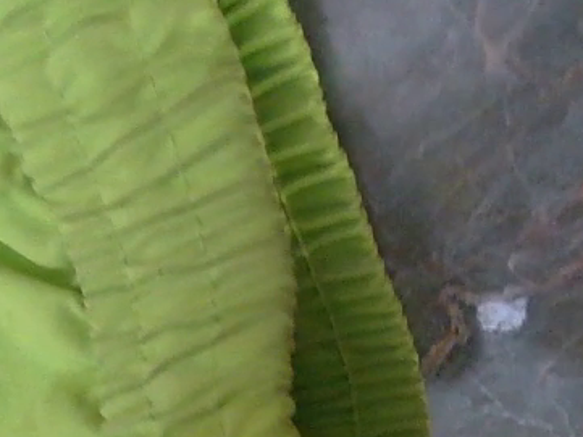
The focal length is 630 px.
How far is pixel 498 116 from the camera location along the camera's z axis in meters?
0.102

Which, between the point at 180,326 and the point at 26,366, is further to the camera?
the point at 26,366

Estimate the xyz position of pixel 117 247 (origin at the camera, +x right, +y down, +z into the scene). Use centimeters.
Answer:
(-3.0, 0.5, 10.7)

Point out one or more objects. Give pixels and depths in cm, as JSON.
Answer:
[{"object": "gathered waistband", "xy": [184, 291], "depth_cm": 10.2}]

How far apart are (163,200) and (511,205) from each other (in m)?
0.057

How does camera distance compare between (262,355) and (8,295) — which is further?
(8,295)

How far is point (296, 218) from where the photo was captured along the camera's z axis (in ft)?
0.372

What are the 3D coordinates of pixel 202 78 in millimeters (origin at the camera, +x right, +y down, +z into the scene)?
(-14, -22, 102)

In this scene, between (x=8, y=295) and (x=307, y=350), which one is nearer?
(x=307, y=350)

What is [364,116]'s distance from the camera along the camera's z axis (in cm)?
11.2

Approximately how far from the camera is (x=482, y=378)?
11.7cm

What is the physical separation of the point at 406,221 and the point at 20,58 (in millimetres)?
75

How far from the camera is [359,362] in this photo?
11.2 centimetres

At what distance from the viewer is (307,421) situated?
11.1cm

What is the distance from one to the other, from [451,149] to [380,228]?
2.0 cm

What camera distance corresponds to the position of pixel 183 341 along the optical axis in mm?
101

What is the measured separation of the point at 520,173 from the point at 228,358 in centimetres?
5.5

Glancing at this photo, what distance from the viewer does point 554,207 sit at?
102 millimetres
